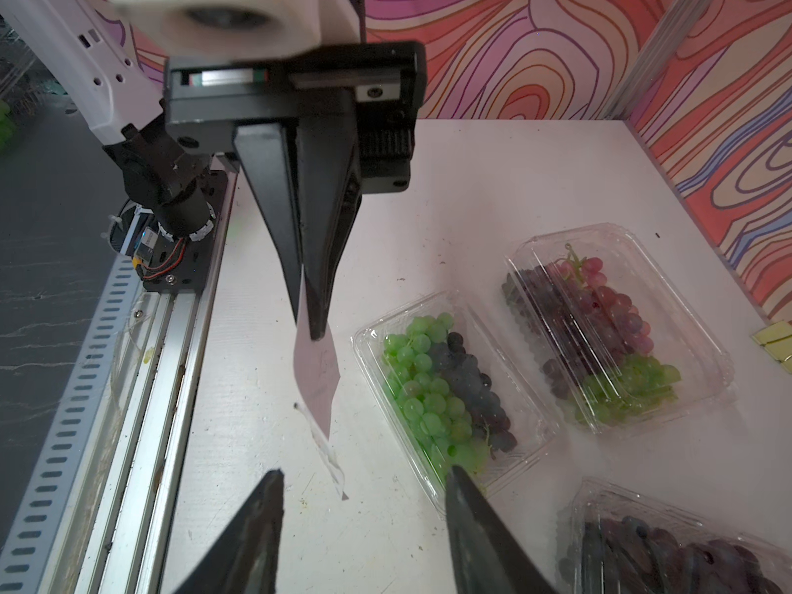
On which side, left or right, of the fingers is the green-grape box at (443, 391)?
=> Right, judging by the image.
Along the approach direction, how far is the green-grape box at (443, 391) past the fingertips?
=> Approx. 182 millimetres.
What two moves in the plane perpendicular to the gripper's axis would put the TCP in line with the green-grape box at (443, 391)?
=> It's 70 millimetres right and 128 millimetres down in the gripper's frame.
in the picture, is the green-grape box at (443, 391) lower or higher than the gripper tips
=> The green-grape box at (443, 391) is higher in the picture.
